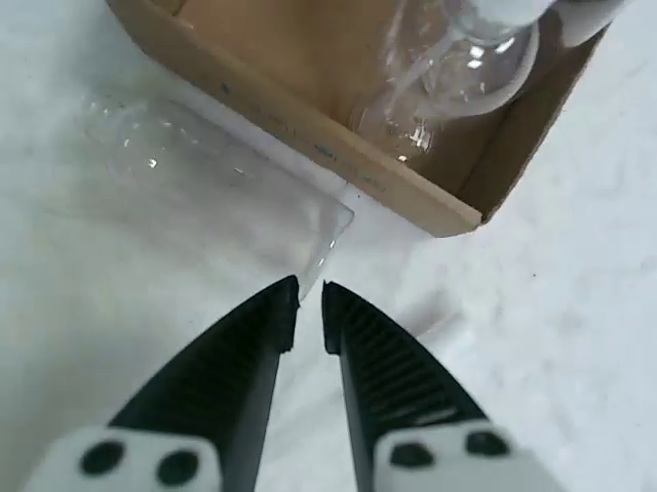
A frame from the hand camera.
Operator: How far into the scene is the spot at pixel (383, 106), counting from the camera? Give it in centimetres.
Robot: about 21.7 centimeters
Operator: Is the spot at pixel (191, 190) nearer than 9.8 centimeters to the camera or not?
Robot: no
Operator: At what distance from the camera does the spot at pixel (63, 58) appear? Give it in centimetres.
Robot: about 22.2 centimeters
Operator: What's the distance from my viewpoint to the spot at pixel (303, 462)? Give it in centimetres.
Robot: about 20.1 centimeters
